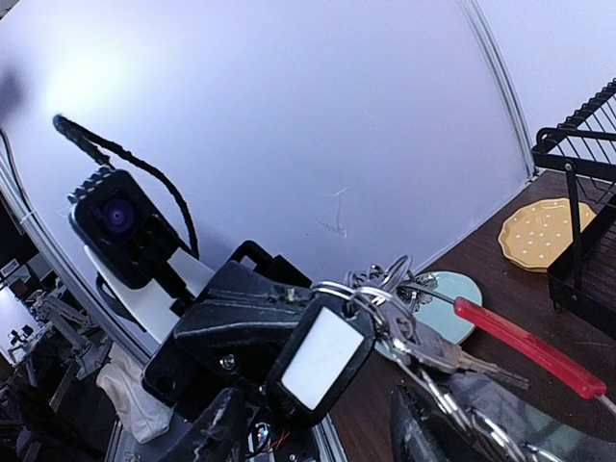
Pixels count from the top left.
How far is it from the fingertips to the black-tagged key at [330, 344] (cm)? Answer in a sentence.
The black-tagged key at [330, 344] sits 2.5 cm from the gripper's fingertips.
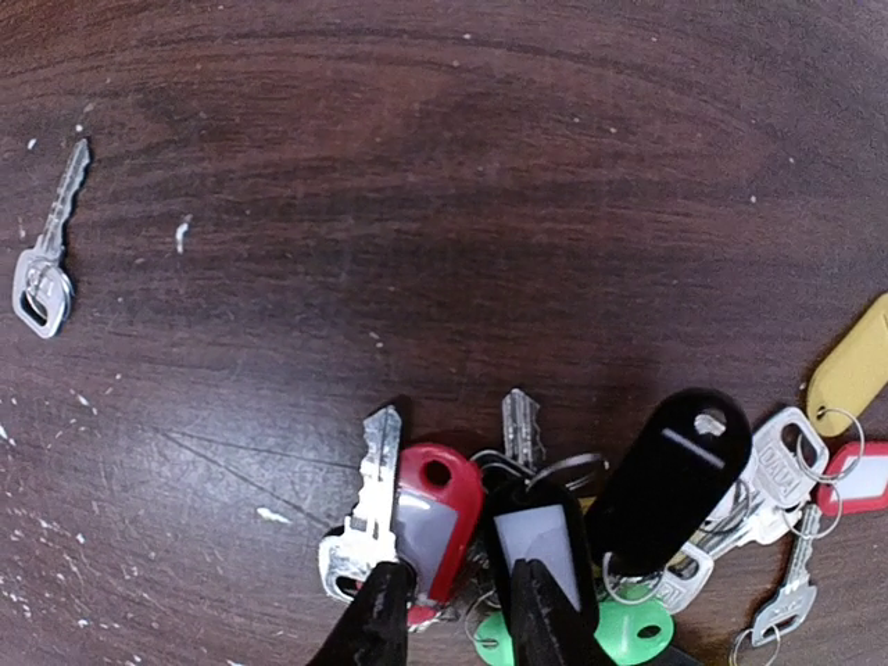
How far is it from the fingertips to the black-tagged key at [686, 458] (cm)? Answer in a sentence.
The black-tagged key at [686, 458] sits 5.5 cm from the gripper's fingertips.
